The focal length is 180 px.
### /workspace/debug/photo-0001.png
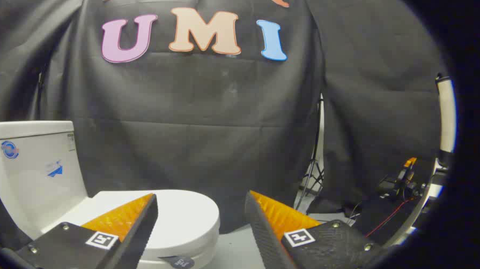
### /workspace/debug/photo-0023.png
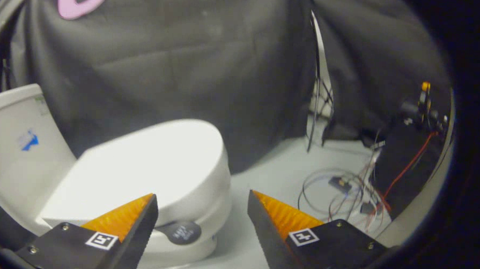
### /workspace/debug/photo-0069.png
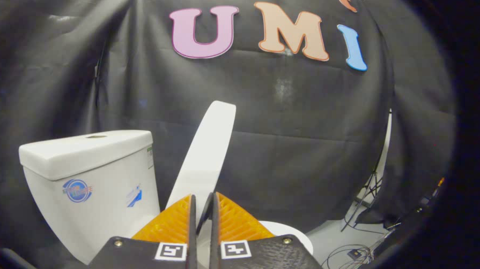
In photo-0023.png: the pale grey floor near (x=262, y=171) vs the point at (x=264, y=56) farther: The pale grey floor near (x=262, y=171)
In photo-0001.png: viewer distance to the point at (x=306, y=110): 37.7 inches
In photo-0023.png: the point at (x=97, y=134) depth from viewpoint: 24.8 inches
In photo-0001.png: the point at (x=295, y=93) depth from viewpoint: 35.9 inches
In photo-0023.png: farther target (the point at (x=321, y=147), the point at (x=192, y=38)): The point at (x=321, y=147)
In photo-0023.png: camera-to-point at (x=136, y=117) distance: 26.1 inches
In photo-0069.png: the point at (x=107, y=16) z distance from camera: 16.8 inches
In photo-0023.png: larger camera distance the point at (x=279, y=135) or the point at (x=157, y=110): The point at (x=279, y=135)
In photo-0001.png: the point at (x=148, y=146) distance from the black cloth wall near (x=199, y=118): 11.6 inches
